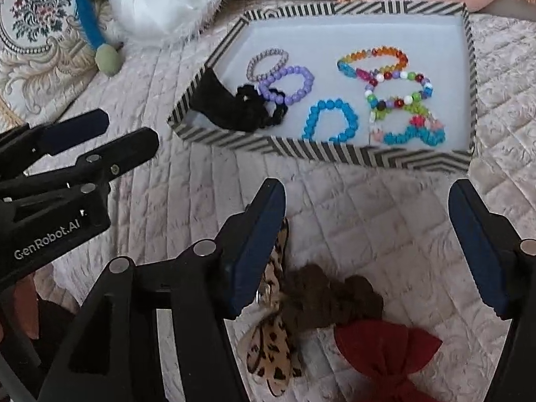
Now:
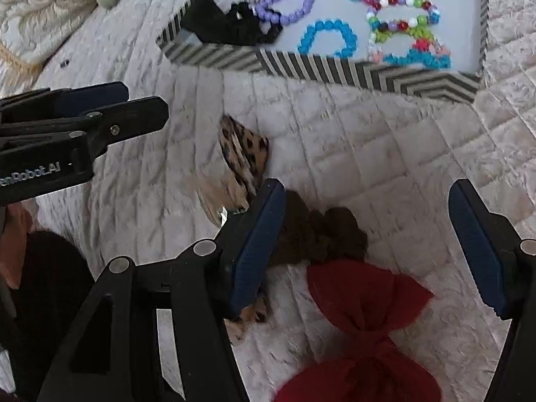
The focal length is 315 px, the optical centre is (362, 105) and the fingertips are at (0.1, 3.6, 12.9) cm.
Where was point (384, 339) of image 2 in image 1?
[404, 381]
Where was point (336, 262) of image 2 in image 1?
[357, 322]
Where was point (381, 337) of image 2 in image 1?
[401, 379]
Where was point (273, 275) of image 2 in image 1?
[304, 336]
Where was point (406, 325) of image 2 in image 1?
[422, 368]
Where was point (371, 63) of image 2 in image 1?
[374, 147]
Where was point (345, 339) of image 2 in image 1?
[370, 383]
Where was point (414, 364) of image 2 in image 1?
[431, 399]
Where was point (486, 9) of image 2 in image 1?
[475, 76]
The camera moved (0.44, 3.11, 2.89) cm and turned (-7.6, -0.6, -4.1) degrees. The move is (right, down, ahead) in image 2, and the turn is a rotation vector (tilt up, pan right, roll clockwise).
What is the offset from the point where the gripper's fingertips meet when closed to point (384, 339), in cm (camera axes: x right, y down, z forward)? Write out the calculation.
Same point in image 1: (404, 381)
Lens distortion: too large to triangulate
Estimated depth ≈ 13.1 cm
Right of the camera ≈ 1.1 cm
Down from the camera ≈ 12.3 cm
From the fingertips = (right, down, depth) − fingertips = (1.1, 12.3, 13.1) − (0.1, 3.6, 12.9) = (1.0, 8.7, 0.2) cm
Would the fingertips close on that exact spot? no
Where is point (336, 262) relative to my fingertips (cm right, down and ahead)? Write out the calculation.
Same point in image 1: (357, 322)
Lens distortion: too large to triangulate
Estimated depth ≈ 15.3 cm
Right of the camera ≈ -1.4 cm
Down from the camera ≈ 8.4 cm
From the fingertips = (right, down, depth) − fingertips = (-1.4, 8.4, 15.3) − (0.1, 3.6, 12.9) = (-1.5, 4.8, 2.4) cm
Would the fingertips close on that exact spot? no
